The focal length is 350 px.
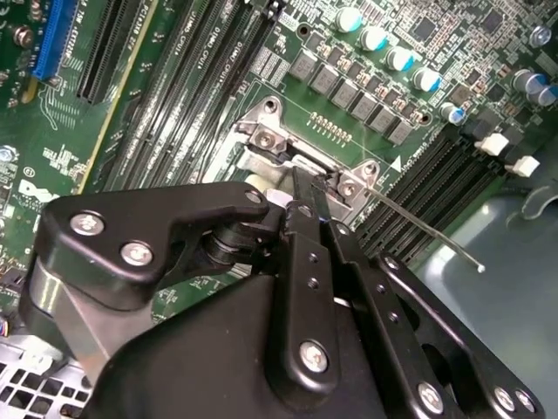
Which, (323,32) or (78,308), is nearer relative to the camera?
(78,308)

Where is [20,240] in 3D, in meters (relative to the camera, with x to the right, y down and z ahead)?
(-0.138, 0.018, 0.183)

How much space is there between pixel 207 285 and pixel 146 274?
0.139 meters

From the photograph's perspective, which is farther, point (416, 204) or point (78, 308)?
point (416, 204)

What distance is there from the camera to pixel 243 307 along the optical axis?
7.5cm

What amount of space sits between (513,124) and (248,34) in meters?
0.126

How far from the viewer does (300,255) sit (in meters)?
0.090

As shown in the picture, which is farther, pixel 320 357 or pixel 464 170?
pixel 464 170

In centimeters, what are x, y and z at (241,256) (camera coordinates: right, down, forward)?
(-1.2, 1.5, 10.9)

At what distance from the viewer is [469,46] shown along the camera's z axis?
140 mm

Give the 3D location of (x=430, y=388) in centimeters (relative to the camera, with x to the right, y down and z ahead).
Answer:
(3.0, 3.6, 6.8)

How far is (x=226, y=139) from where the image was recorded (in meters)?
0.156

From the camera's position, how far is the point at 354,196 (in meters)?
0.167

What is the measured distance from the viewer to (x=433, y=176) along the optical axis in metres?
0.165

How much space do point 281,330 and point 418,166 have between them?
127 mm

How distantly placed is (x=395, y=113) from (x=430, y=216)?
0.060 meters

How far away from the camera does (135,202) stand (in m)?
0.081

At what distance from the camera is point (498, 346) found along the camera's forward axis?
142 millimetres

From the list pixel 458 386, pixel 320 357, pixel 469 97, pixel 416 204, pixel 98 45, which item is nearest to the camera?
pixel 320 357

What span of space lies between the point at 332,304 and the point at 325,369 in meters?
0.020

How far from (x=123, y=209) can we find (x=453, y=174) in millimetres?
150

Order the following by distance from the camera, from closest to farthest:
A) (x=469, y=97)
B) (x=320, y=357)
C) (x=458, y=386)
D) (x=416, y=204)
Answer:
(x=320, y=357) → (x=458, y=386) → (x=469, y=97) → (x=416, y=204)

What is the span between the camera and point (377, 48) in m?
0.133
